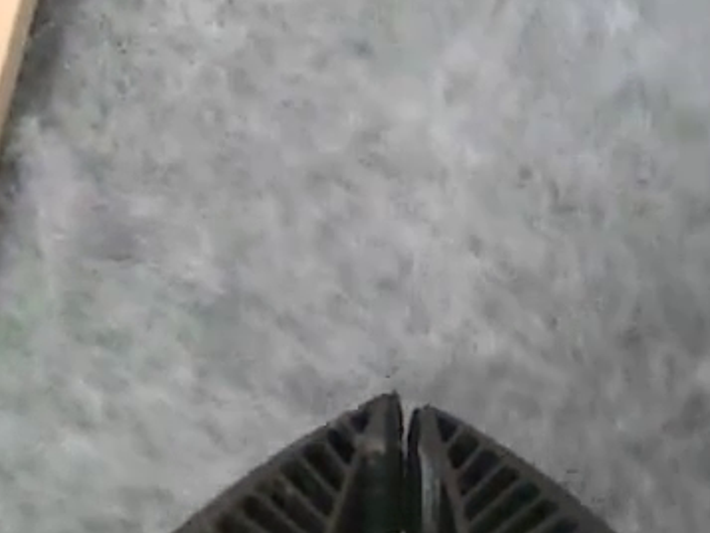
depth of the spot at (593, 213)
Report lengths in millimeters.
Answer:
163
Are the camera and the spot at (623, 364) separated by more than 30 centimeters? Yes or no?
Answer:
No
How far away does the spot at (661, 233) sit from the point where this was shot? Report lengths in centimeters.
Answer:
16.4
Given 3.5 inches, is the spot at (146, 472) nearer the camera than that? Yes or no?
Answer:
No
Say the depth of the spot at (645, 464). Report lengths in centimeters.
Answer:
15.5
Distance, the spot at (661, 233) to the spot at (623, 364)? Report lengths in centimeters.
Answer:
2.6
